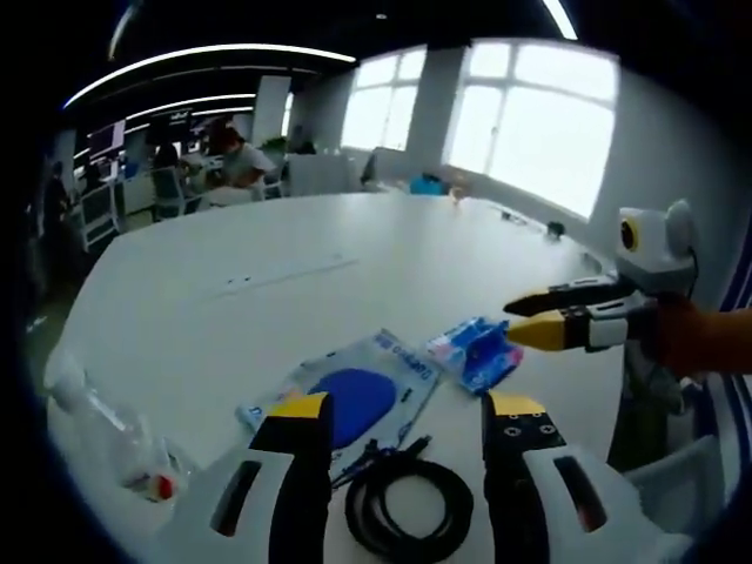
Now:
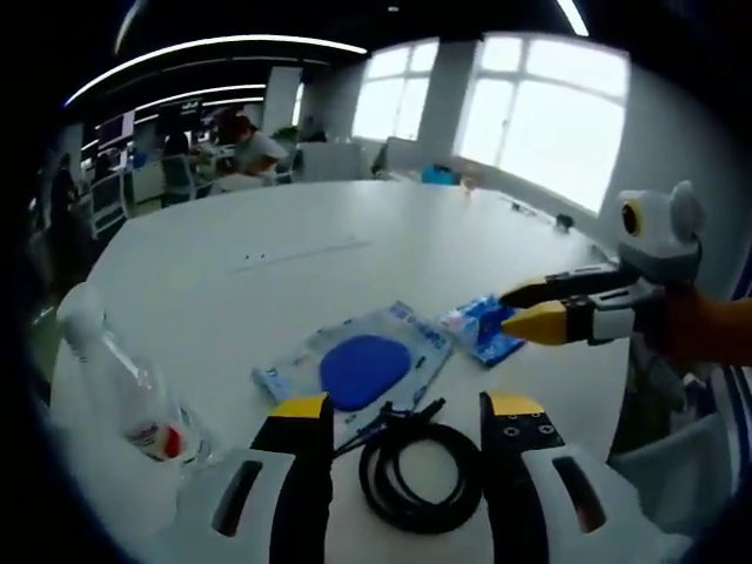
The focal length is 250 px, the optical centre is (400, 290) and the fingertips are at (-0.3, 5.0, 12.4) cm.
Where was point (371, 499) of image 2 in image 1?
[358, 533]
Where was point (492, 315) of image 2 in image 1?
[482, 341]
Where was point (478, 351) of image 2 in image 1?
[466, 381]
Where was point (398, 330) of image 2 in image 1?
[383, 361]
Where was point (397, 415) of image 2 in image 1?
[383, 452]
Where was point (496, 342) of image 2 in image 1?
[485, 369]
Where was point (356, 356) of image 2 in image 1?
[341, 390]
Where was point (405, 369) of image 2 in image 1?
[391, 403]
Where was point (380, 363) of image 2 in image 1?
[364, 397]
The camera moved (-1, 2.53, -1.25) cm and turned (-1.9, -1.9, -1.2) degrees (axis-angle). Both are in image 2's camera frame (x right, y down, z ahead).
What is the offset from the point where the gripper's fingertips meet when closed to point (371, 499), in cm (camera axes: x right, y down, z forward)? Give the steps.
Match in image 1: (358, 533)
Lens distortion: too large to triangulate
Estimated depth ~ 14.1 cm
Right of the camera ~ -2.2 cm
Down from the camera ~ 16.1 cm
From the fingertips = (right, down, depth) - fingertips = (-2.2, 16.1, 14.1) - (-0.3, 5.0, 12.4) = (-1.9, 11.1, 1.7) cm
Between the fingers? no
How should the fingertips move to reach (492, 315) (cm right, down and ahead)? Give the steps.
Match in image 1: (482, 341)
Lens distortion: small
With the camera's turn undone = (482, 341) rotated by (1.9, 1.9, 1.2) degrees = (490, 335)
Disparity in y = 335 - 315 = 20 px
Pixels from centre = 335 - 290 = 45 px
Depth = (focal length * move down - pixels from centre * move ahead) / disparity = (250 * 2.53 - 45 * (-1.25)) / 20 = (632.5 - (-56.25)) / 20 = 688.75 / 20 = 34.4 cm
Right of the camera ~ 13.4 cm
Down from the camera ~ 3.6 cm
From the fingertips = (right, down, depth) - fingertips = (13.4, 3.6, 34.4) - (-0.3, 5.0, 12.4) = (13.7, -1.4, 22.0) cm
Between the fingers? no
